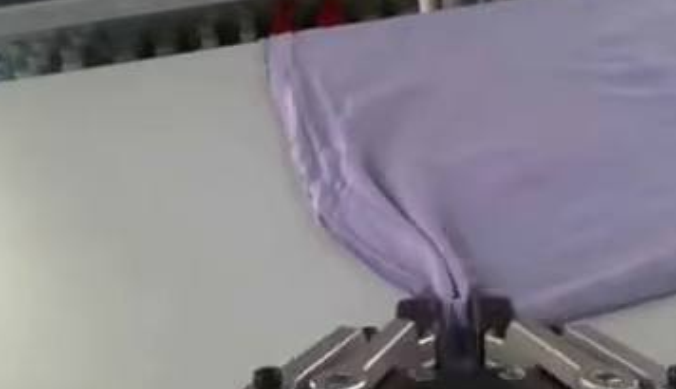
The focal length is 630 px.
Q: How much distance separates the camera from the spot at pixel (122,281), in meters?
A: 0.279 m
Q: What depth would a depth sensor at the camera report for the spot at pixel (492,99), in meters?
A: 0.367 m
Q: Can you measure the spot at pixel (492,99) to the spot at pixel (118,226), in meters?
A: 0.216 m
Q: What distance is the spot at pixel (399,293) from the camera at, in meters?
A: 0.251 m
Q: Let me know the depth of the spot at pixel (118,226). Answer in meters.
A: 0.313 m
Q: the depth at the spot at pixel (179,183), in meters?
A: 0.338 m
